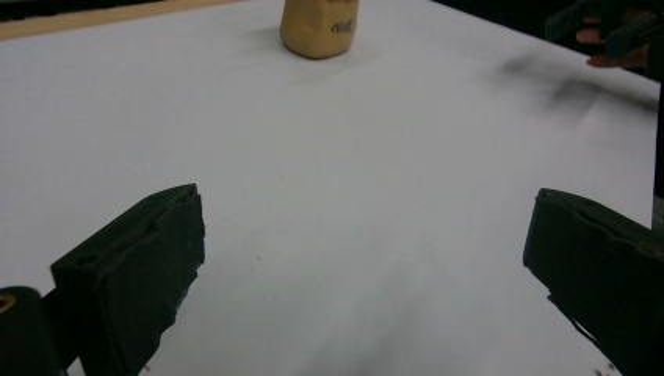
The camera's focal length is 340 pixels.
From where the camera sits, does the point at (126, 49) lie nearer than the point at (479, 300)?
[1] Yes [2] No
2

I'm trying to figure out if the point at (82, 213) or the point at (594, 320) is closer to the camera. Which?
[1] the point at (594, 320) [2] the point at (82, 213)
1

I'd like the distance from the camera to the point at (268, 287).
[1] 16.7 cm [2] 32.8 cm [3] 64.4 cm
1

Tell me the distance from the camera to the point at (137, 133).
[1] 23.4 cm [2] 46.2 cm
1

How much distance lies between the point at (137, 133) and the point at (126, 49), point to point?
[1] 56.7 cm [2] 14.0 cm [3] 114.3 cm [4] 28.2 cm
2

